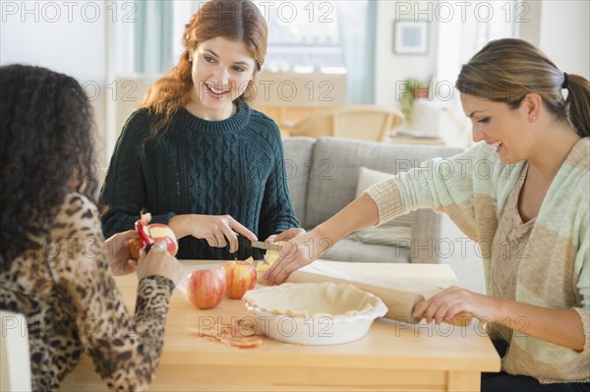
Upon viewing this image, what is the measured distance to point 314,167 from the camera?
3934 millimetres

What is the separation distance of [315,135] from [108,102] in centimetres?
140

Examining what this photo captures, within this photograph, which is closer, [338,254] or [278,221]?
[278,221]

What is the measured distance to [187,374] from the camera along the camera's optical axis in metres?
1.46

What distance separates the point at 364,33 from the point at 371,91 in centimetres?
62

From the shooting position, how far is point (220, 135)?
7.35 ft

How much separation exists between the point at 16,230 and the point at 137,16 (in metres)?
7.41

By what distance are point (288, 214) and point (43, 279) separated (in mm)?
1112

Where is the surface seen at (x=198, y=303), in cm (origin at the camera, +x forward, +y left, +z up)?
(163, 19, -21)

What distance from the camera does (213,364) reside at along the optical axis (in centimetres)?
144

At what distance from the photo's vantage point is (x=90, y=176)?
4.35 ft

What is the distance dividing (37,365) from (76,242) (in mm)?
227

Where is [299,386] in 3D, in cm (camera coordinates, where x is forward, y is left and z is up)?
(146, -1, -34)

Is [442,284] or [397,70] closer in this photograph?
[442,284]

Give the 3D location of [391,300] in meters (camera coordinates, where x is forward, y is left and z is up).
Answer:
(1.57, -0.19, -0.20)

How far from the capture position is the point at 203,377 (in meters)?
1.46

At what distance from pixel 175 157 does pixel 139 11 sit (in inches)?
259

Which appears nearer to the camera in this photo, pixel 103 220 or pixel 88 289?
pixel 88 289

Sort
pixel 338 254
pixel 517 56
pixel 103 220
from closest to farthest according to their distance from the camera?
pixel 517 56 → pixel 103 220 → pixel 338 254

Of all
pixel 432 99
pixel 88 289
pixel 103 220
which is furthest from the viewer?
pixel 432 99

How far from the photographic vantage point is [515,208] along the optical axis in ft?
6.09

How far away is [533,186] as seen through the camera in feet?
6.05

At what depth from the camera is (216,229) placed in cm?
198
